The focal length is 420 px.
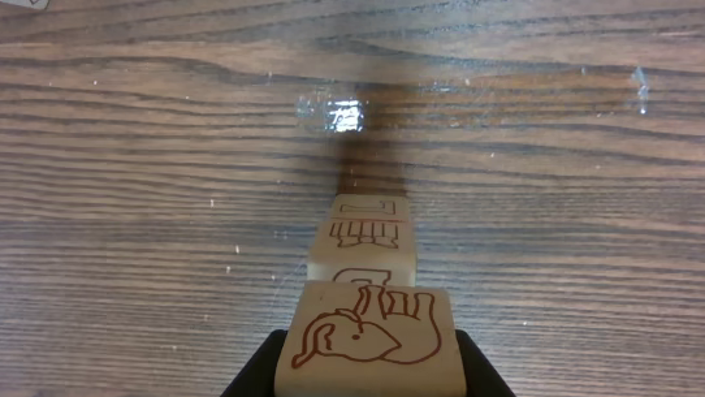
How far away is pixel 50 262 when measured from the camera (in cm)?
19.2

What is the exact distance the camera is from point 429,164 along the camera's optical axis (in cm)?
16.7

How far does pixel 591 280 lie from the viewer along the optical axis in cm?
17.5

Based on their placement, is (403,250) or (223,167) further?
(223,167)

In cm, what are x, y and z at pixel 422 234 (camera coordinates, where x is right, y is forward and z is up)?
(2.9, 17.5, -1.5)

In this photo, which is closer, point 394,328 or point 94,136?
point 394,328

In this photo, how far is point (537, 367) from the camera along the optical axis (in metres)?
0.188

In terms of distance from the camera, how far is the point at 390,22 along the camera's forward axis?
0.508ft

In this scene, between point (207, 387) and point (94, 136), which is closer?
point (94, 136)

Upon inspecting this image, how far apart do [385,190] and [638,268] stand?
0.110m

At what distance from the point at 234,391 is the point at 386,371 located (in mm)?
25

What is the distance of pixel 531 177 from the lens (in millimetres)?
166

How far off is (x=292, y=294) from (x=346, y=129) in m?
0.077

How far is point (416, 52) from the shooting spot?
15.7cm

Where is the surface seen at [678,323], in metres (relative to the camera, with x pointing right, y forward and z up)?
(0.140, 0.177, -0.054)

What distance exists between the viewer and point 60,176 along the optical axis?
18.1cm

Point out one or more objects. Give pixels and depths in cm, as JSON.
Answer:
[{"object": "tower", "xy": [367, 232], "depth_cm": 13.1}, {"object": "table", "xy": [122, 232], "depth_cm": 18.6}]

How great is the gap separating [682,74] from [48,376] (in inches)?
12.18
